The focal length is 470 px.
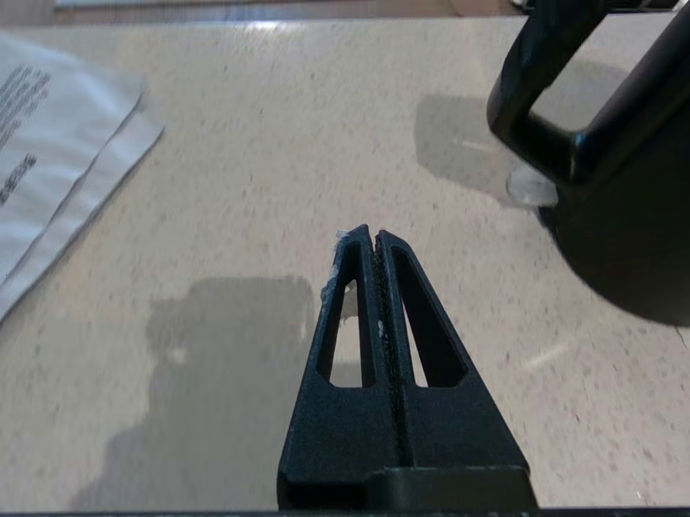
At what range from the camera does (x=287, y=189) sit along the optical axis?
0.957 feet

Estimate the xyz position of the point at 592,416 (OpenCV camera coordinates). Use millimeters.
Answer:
(126, 80, 241)

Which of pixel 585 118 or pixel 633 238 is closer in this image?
pixel 633 238

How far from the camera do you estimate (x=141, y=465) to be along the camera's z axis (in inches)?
8.85

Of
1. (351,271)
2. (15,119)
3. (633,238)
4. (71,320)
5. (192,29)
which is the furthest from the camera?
(192,29)

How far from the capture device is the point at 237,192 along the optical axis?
290 mm

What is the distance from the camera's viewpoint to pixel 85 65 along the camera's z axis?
1.050ft

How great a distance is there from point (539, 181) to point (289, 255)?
14.9cm

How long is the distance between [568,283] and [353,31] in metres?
0.232

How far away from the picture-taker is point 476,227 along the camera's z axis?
284 mm

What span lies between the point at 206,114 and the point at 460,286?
0.200 metres

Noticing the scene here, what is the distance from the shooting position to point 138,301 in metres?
0.259

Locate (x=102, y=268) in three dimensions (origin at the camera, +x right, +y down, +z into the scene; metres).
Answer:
(-0.140, 0.005, 0.267)

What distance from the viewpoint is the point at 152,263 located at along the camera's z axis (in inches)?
10.59

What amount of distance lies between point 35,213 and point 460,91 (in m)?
0.284

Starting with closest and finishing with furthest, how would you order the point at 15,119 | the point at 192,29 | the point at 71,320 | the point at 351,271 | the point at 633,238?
the point at 351,271, the point at 633,238, the point at 71,320, the point at 15,119, the point at 192,29

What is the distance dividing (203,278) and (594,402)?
219 millimetres

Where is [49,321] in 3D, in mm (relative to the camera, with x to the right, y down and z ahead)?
(-163, 35, 253)

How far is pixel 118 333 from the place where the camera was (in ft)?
0.824

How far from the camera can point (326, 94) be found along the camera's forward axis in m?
0.324

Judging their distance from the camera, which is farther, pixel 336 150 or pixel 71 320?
pixel 336 150

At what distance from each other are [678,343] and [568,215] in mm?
91
